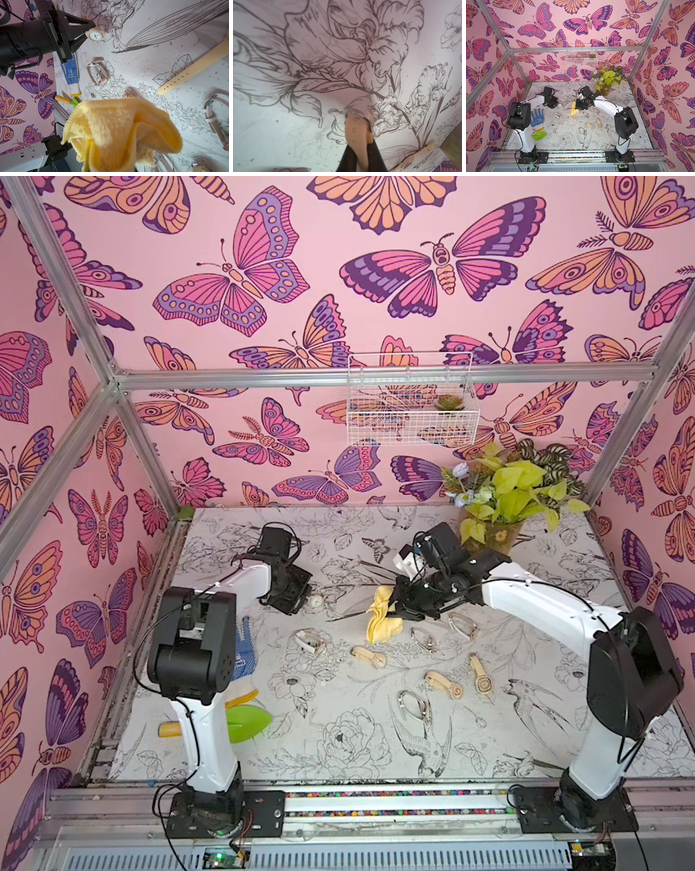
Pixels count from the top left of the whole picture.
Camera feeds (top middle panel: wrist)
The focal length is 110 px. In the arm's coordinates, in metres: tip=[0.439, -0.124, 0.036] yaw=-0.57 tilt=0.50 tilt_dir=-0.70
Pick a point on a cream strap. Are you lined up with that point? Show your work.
Cream strap: at (360, 134)
Going straight down, the gripper lands at: (351, 118)
Error right in the image ≈ -0.007 m, ignoring height (the point only appears right of the landing spot because of the viewpoint)
Error up in the image ≈ 0.024 m, ignoring height (the point only appears below the landing spot because of the viewpoint)
Image right, in the arm's axes = (cos(yaw), sin(yaw)) = (cos(-0.57), sin(-0.57)) = (0.842, -0.540)
Image up, in the arm's axes = (-sin(yaw), cos(yaw)) = (0.540, 0.842)
Move = error right * image right + error up * image up = -0.007 * (0.842, -0.540) + 0.024 * (0.540, 0.842) = (0.007, 0.024) m
New position = tip + move = (0.439, -0.124) + (0.007, 0.024) = (0.446, -0.100) m
Length of the move = sqrt(0.007^2 + 0.024^2) = 0.025 m
Lined up (within 0.02 m)? 0.025 >= 0.02, so no
